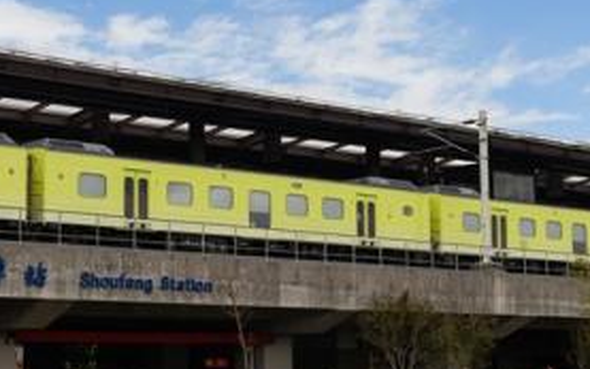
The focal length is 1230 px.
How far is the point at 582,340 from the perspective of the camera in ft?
169

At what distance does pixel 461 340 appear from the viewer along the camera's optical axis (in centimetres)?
4230

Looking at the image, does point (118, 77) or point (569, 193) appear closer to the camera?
point (118, 77)

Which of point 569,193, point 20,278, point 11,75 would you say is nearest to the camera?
point 20,278

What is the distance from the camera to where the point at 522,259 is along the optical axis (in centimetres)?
5074

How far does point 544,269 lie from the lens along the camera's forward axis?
51804 mm

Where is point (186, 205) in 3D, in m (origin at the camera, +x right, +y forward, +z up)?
(-3.57, 40.28, -0.70)

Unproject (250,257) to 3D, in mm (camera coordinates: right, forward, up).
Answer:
(-1501, 41152, -2430)

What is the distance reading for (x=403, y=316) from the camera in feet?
133

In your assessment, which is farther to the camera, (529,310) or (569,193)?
(569,193)

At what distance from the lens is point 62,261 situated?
36.4 meters

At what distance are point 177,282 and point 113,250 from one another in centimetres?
256

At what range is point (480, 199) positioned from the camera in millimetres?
50132

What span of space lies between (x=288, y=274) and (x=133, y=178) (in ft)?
21.1

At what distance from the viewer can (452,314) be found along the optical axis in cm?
4432

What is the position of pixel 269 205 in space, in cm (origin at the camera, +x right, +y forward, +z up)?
(-89, 4258, -74)

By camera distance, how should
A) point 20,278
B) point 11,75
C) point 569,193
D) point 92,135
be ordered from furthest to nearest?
point 569,193 > point 92,135 > point 11,75 > point 20,278

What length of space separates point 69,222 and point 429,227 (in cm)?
1653

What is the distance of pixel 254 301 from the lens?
40907 millimetres

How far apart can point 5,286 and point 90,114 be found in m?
15.8

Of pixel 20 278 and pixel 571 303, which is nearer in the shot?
pixel 20 278

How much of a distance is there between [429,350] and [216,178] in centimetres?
952

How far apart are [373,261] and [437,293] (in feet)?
8.62
